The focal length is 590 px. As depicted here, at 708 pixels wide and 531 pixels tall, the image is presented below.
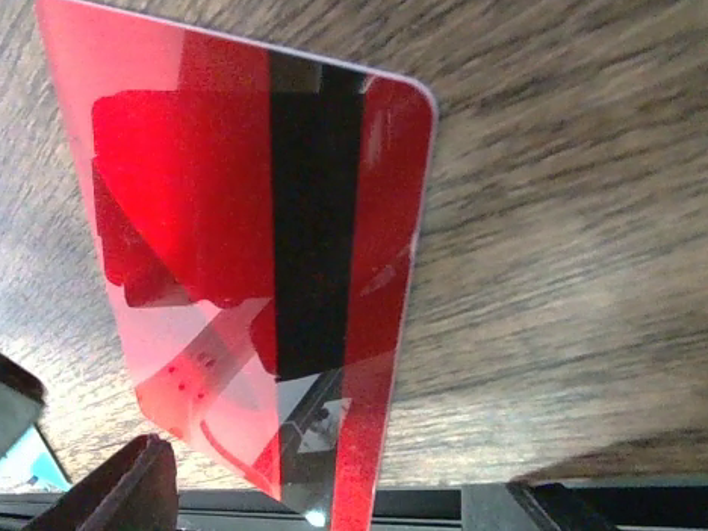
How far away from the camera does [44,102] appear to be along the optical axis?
0.254 feet

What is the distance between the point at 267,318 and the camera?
77 millimetres

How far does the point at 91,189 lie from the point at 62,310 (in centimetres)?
3.9

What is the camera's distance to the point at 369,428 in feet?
0.260

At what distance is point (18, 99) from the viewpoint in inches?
3.13

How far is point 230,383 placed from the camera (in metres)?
0.091

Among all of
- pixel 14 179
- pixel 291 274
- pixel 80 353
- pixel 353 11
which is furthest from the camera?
pixel 80 353

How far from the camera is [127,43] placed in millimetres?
63

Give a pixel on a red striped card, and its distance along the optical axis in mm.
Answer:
(268,230), 69 mm

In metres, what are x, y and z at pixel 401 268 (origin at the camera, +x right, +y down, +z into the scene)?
(0.005, 0.000, 0.062)

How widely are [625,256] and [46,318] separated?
112 millimetres

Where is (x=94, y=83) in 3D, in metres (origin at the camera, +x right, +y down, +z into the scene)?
(-0.032, -0.023, 0.071)

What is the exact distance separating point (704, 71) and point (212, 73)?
1.71 inches

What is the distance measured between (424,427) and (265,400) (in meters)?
0.026

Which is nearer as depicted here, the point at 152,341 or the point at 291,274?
the point at 291,274

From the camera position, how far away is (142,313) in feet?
0.308

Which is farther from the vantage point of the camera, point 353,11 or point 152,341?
point 152,341

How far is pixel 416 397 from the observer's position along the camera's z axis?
7.1 centimetres
